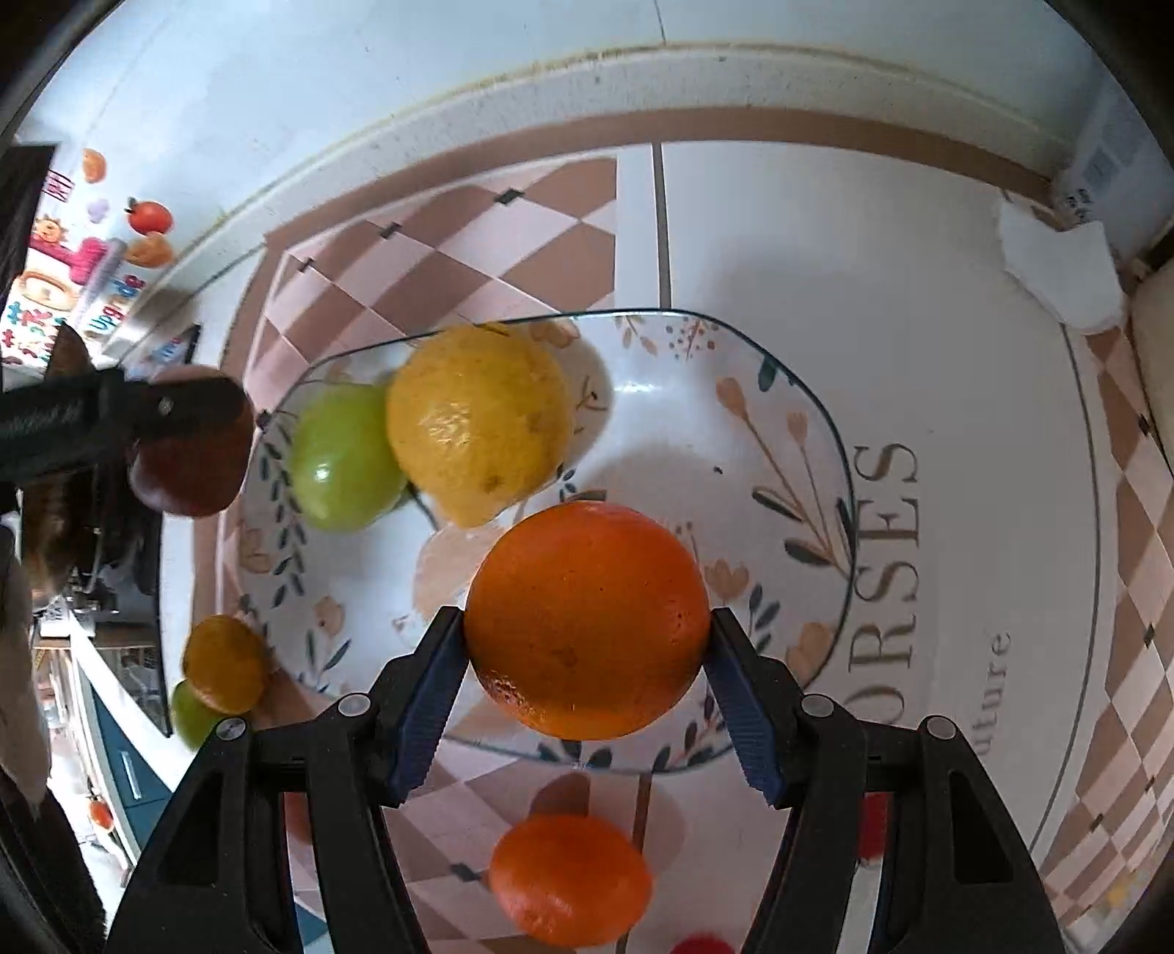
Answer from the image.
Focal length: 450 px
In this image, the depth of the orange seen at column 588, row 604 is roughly 9.6 centimeters.
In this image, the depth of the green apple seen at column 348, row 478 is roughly 14.6 centimeters.
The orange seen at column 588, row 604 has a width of 5.8 centimeters.
